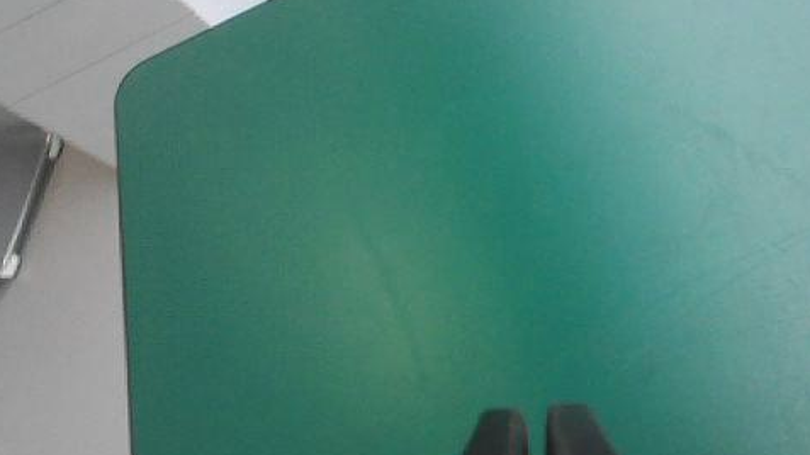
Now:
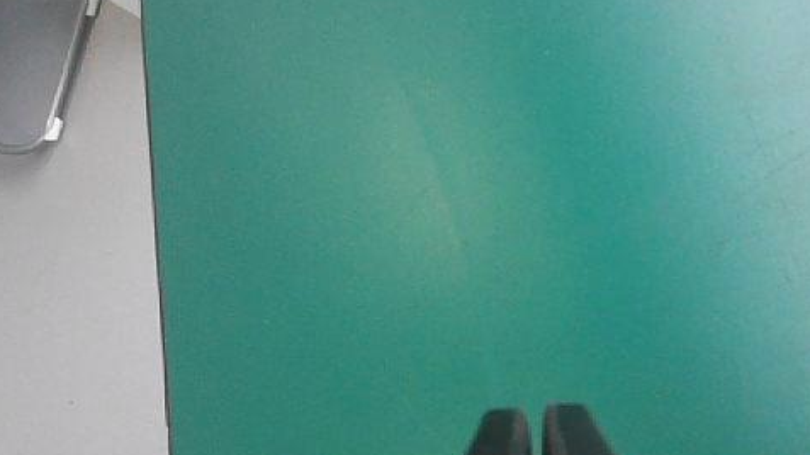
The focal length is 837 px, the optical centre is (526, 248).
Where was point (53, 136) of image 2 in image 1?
[9, 272]
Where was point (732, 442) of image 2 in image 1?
out of view
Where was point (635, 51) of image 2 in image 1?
[571, 203]
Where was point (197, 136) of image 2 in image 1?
[171, 281]
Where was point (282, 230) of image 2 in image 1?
[250, 367]
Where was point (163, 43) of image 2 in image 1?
[141, 195]
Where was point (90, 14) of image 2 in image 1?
[52, 156]
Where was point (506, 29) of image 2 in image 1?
[458, 183]
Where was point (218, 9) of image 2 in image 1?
[194, 165]
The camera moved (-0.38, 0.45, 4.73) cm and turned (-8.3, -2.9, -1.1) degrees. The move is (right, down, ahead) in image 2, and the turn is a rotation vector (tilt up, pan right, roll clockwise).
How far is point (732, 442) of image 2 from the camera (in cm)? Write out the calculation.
Same point in image 1: out of view, so can't triangulate
Depth: about 35.4 cm
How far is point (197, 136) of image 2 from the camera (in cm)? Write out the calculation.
Same point in image 1: (171, 281)
Lens distortion: small
With the camera's turn undone = (171, 281) rotated by (8.3, 2.9, 1.1) degrees = (219, 154)
Parallax in x = 219 - 197 = 22 px
Pixels from centre = 219 - 526 = -307 px
Depth = (focal length * move right - pixels from centre * move ahead) / parallax = (837 * (-0.38) - (-307) * 4.73) / 22 = (-318.06 - (-1452.11)) / 22 = 1134.05 / 22 = 51.5 cm
